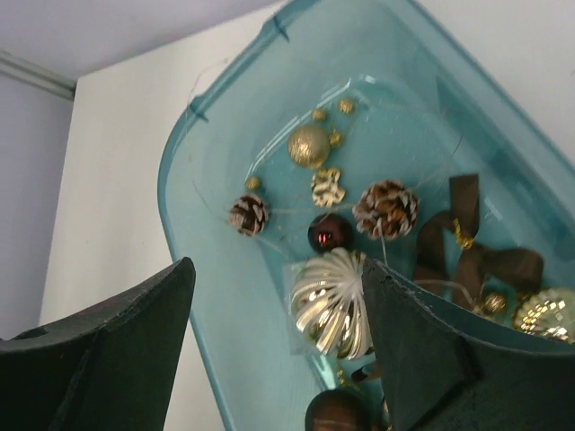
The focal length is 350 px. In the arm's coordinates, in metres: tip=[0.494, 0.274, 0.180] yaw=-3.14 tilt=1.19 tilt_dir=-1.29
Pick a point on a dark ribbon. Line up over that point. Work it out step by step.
Dark ribbon: pixel (517, 267)
Spot straight below the gripper: (358, 277)
Error right in the image ≈ 0.085 m
Error up in the image ≈ 0.007 m
Image right, in the arm's axes = (cos(yaw), sin(yaw)) = (cos(-3.14), sin(-3.14)) = (-1.000, -0.002)
Image up, in the arm's axes = (-sin(yaw), cos(yaw)) = (0.002, -1.000)
Move = error right × image right + error up × image up = 0.085 × (-1.000, -0.002) + 0.007 × (0.002, -1.000) = (-0.085, -0.007) m
Goal = tip + move = (0.494, 0.274) + (-0.085, -0.007) = (0.409, 0.267) m
Distance to move = √((-0.085)² + (-0.007)²) = 0.085 m
Lined up to begin with (within 0.02 m)? 0.085 ≥ 0.02, so no
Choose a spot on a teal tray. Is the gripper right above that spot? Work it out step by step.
Teal tray: pixel (434, 121)
Spot straight below the gripper: (358, 277)
Error right in the image ≈ 0.044 m
Error up in the image ≈ 0.119 m
Image right, in the arm's axes = (cos(yaw), sin(yaw)) = (cos(-3.14), sin(-3.14)) = (-1.000, -0.002)
Image up, in the arm's axes = (-sin(yaw), cos(yaw)) = (0.002, -1.000)
Move = error right × image right + error up × image up = 0.044 × (-1.000, -0.002) + 0.119 × (0.002, -1.000) = (-0.044, -0.119) m
Goal = tip + move = (0.494, 0.274) + (-0.044, -0.119) = (0.450, 0.155) m
Distance to move = √((-0.044)² + (-0.119)²) = 0.127 m
Lined up (within 0.02 m)? 0.127 ≥ 0.02, so no
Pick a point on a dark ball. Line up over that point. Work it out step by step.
Dark ball: pixel (330, 231)
Spot straight below the gripper: (358, 277)
Error right in the image ≈ -0.036 m
Error up in the image ≈ 0.039 m
Image right, in the arm's axes = (cos(yaw), sin(yaw)) = (cos(-3.14), sin(-3.14)) = (-1.000, -0.002)
Image up, in the arm's axes = (-sin(yaw), cos(yaw)) = (0.002, -1.000)
Move = error right × image right + error up × image up = -0.036 × (-1.000, -0.002) + 0.039 × (0.002, -1.000) = (0.036, -0.039) m
Goal = tip + move = (0.494, 0.274) + (0.036, -0.039) = (0.530, 0.235) m
Distance to move = √(0.036² + (-0.039)²) = 0.053 m
Lined up to begin with (within 0.02 m)? 0.053 ≥ 0.02, so no
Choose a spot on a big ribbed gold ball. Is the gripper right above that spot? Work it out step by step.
Big ribbed gold ball: pixel (308, 145)
Spot straight below the gripper: (358, 277)
Error right in the image ≈ -0.051 m
Error up in the image ≈ 0.112 m
Image right, in the arm's axes = (cos(yaw), sin(yaw)) = (cos(-3.14), sin(-3.14)) = (-1.000, -0.002)
Image up, in the arm's axes = (-sin(yaw), cos(yaw)) = (0.002, -1.000)
Move = error right × image right + error up × image up = -0.051 × (-1.000, -0.002) + 0.112 × (0.002, -1.000) = (0.051, -0.112) m
Goal = tip + move = (0.494, 0.274) + (0.051, -0.112) = (0.545, 0.162) m
Distance to move = √(0.051² + (-0.112)²) = 0.123 m
Lined up (within 0.02 m)? 0.123 ≥ 0.02, so no
